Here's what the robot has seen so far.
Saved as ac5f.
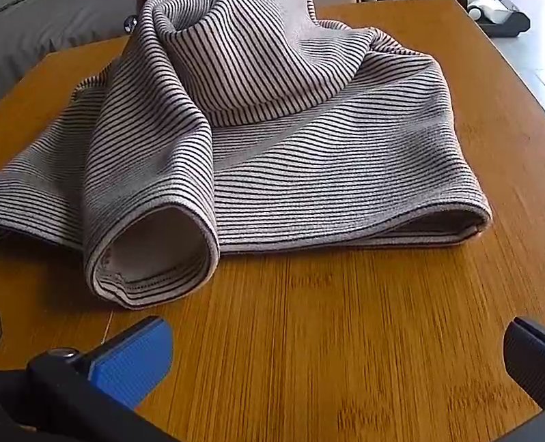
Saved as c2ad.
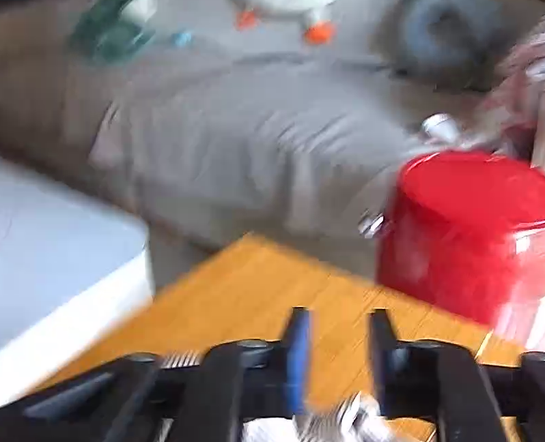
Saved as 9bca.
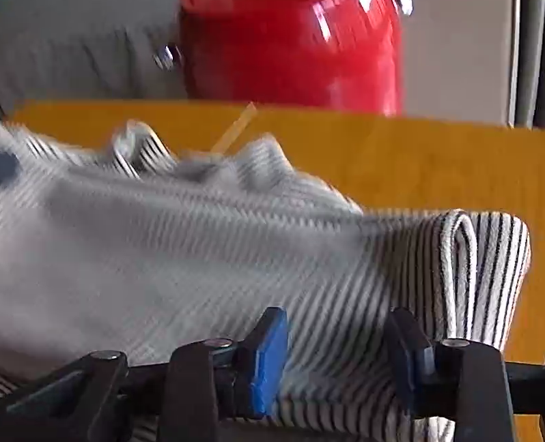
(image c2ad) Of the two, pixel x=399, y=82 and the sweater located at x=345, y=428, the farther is pixel x=399, y=82.
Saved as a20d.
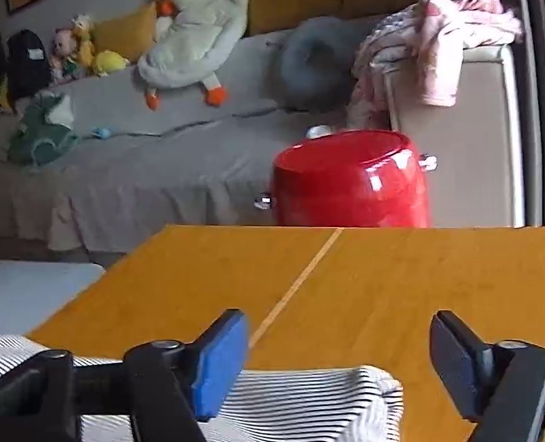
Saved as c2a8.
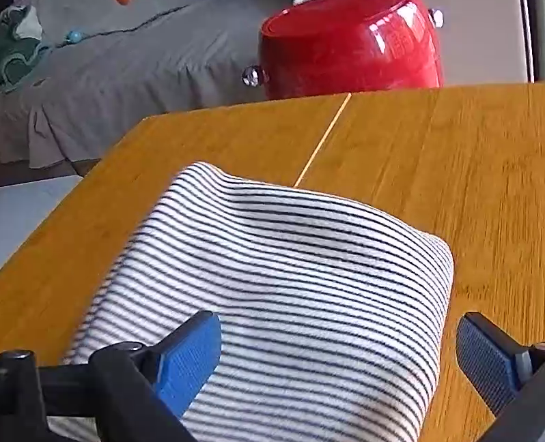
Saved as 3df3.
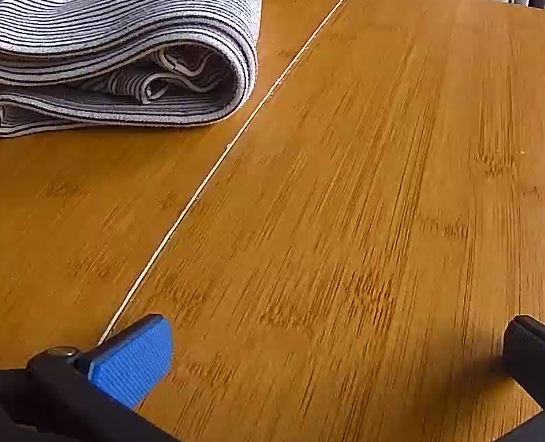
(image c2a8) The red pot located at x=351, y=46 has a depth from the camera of 0.600 m.
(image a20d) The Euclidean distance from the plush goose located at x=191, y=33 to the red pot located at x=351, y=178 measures 1.358 m.
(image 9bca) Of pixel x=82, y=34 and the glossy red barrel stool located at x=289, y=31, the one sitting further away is pixel x=82, y=34.
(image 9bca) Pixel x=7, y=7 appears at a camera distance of 1.372 m.
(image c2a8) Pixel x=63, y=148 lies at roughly 1.440 m from the camera.
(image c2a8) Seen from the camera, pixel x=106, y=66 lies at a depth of 1.342 m.
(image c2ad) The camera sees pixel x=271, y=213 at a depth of 1.141 m.
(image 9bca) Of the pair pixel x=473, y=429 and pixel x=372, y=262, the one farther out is pixel x=372, y=262.
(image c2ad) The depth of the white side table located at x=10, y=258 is 0.731 m.
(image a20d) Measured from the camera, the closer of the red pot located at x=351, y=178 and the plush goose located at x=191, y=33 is the red pot.
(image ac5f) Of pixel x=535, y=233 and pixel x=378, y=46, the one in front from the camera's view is pixel x=535, y=233.
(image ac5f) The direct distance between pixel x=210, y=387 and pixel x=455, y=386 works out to 0.100 m.
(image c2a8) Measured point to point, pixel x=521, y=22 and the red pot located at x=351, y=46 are 0.394 m apart.
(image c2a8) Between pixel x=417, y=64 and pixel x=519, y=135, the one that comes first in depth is pixel x=519, y=135.
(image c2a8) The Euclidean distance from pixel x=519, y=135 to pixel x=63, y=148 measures 1.376 m.
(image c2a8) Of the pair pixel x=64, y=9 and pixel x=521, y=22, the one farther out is pixel x=64, y=9.
